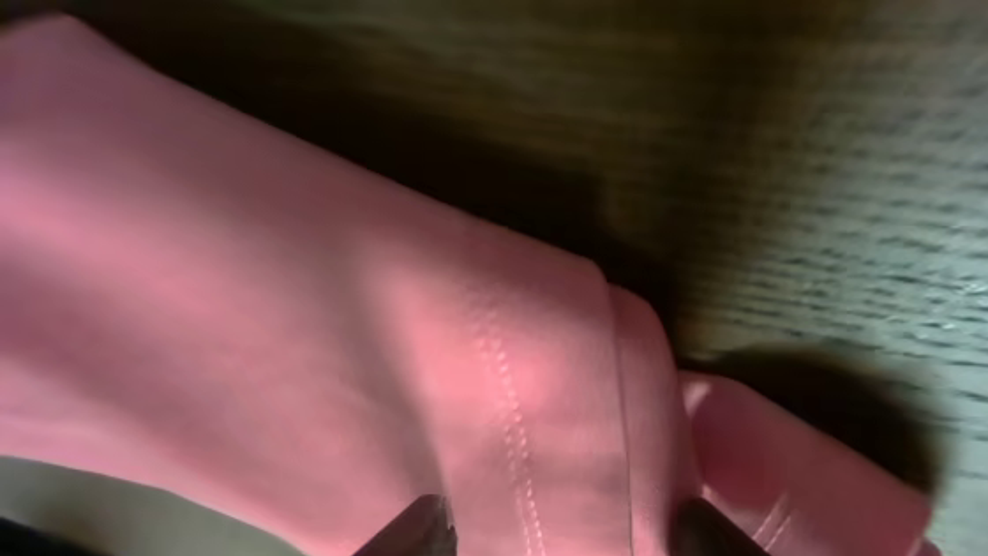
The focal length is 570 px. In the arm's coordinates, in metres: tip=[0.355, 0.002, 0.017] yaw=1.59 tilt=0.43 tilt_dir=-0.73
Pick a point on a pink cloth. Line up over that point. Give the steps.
Pink cloth: at (304, 352)
Spot straight below the gripper: (599, 407)
Offset right in the image ≈ -0.051 m
Offset up in the image ≈ 0.016 m
Image right, in the arm's axes = (cos(yaw), sin(yaw)) = (cos(1.59), sin(1.59)) = (-0.019, 1.000)
Image up, in the arm's axes = (-sin(yaw), cos(yaw)) = (-1.000, -0.019)
Move = offset right × image right + offset up × image up = -0.051 × (-0.019, 1.000) + 0.016 × (-1.000, -0.019) = (-0.015, -0.051) m
New position = tip + move = (0.355, 0.002) + (-0.015, -0.051) = (0.340, -0.049) m
Distance to move = √((-0.015)² + (-0.051)²) = 0.053 m
Lined up before moving (within 0.02 m)? 0.053 ≥ 0.02, so no
